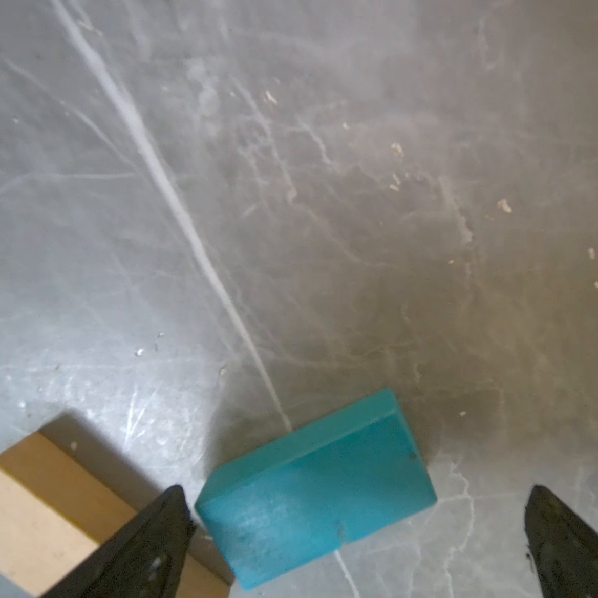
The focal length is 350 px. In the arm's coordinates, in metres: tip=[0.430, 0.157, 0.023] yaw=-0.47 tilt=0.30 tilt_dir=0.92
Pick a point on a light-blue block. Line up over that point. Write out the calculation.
Light-blue block: pixel (335, 481)
Going straight down, the gripper lands at: (344, 503)
Error right in the picture ≈ -0.002 m
Error up in the picture ≈ 0.008 m
Picture right, in the arm's axes = (cos(yaw), sin(yaw)) = (cos(-0.47), sin(-0.47)) = (0.892, -0.453)
Picture up, in the arm's axes = (-sin(yaw), cos(yaw)) = (0.453, 0.892)
Move = error right * picture right + error up * picture up = -0.002 * (0.892, -0.453) + 0.008 * (0.453, 0.892) = (0.002, 0.008) m
Target = tip + move = (0.430, 0.157) + (0.002, 0.008) = (0.432, 0.165) m
Distance to move = sqrt(0.002^2 + 0.008^2) = 0.008 m
Lined up before moving (within 0.02 m)? 0.008 < 0.02, so yes
